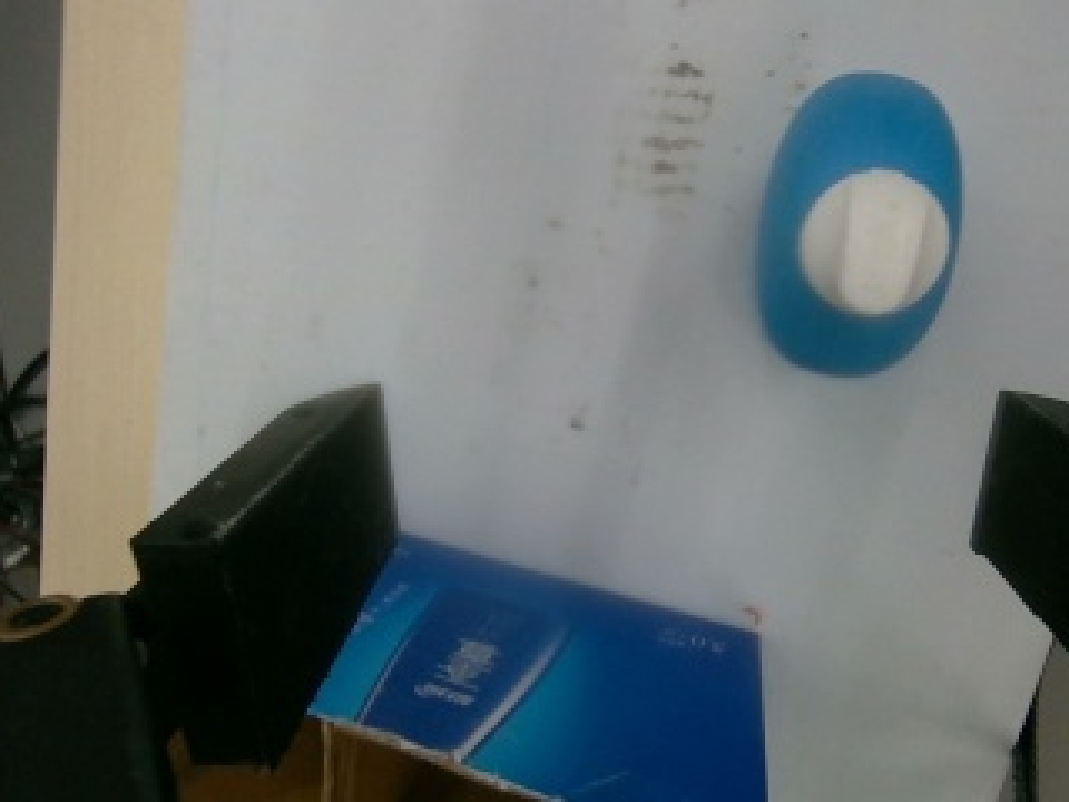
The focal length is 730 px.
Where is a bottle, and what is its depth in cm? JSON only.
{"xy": [863, 225], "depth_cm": 16.0}
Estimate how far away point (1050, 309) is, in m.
0.334
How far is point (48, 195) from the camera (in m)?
1.135
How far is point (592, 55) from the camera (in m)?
0.350
